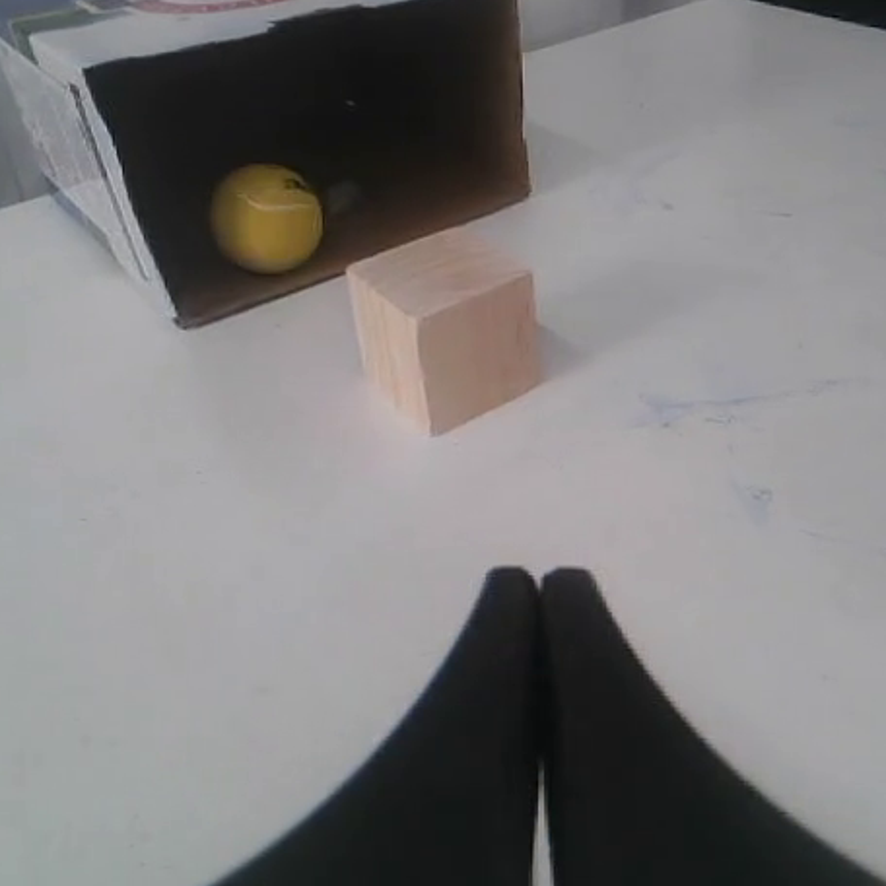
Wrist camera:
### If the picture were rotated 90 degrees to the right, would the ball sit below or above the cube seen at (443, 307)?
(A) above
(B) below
(A)

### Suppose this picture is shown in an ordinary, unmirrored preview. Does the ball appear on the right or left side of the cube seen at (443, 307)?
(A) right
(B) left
(B)

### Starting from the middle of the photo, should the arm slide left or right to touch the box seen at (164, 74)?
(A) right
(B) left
(B)

